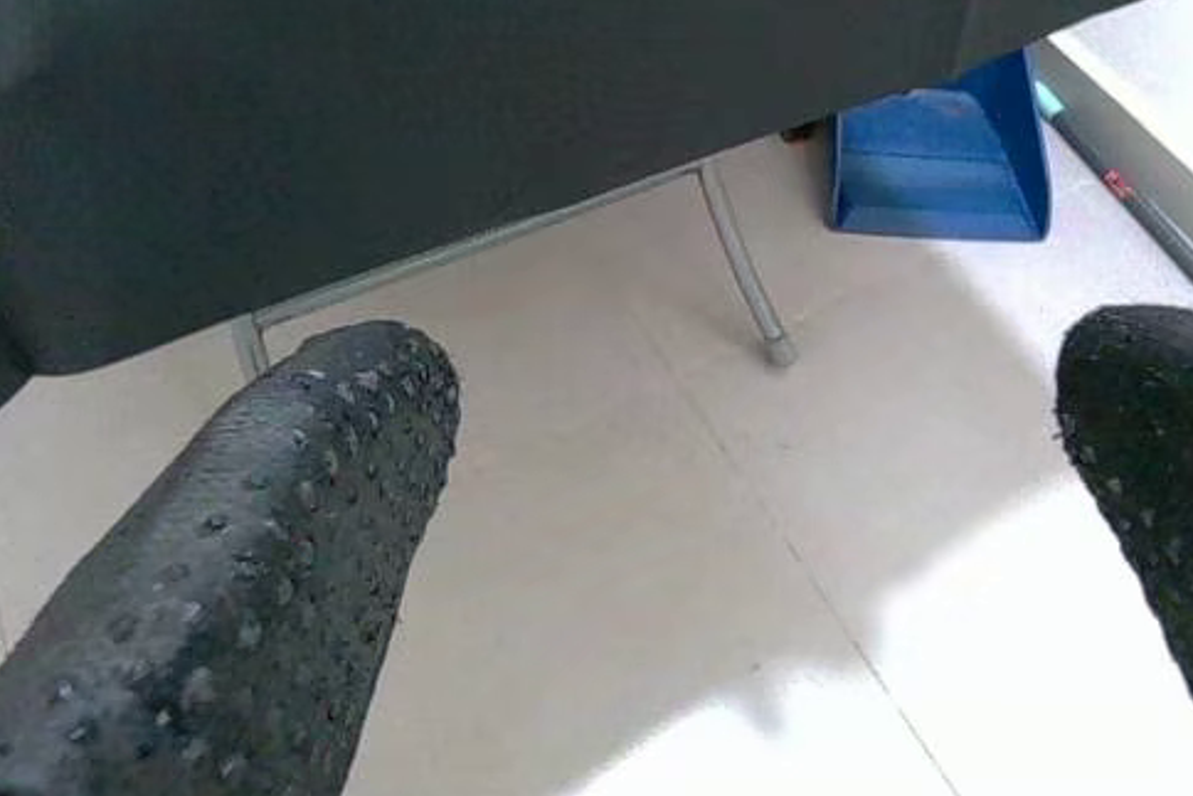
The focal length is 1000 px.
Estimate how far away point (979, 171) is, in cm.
100.4
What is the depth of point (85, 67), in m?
0.22
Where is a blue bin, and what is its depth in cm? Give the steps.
Location: (942, 154)
Edges: (827, 150), (1044, 144)
Span in the image = √((1044 - 827)² + (150 - 144)²) = 217 px
Real span ≈ 21.0 cm
Depth = focal length · real span / span in the image = 1000 · 21.0 / 217 = 96.8 cm
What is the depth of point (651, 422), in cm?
89.7
